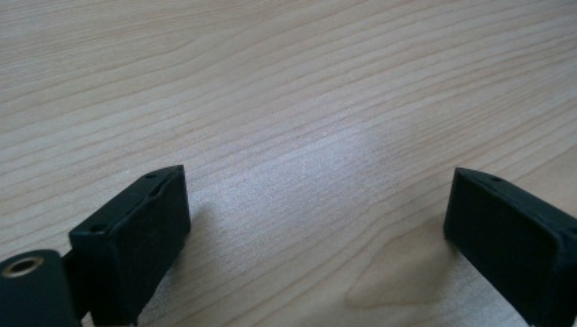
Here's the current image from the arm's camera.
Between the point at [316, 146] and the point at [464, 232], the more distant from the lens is the point at [316, 146].
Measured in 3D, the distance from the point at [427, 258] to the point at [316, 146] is 5.4 cm.
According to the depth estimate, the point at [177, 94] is 12.5 cm from the camera.
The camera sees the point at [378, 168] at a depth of 11.0 cm.
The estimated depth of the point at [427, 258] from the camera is 9.5 cm.
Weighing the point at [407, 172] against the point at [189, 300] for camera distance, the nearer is the point at [189, 300].
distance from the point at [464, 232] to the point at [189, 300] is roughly 8.2 cm
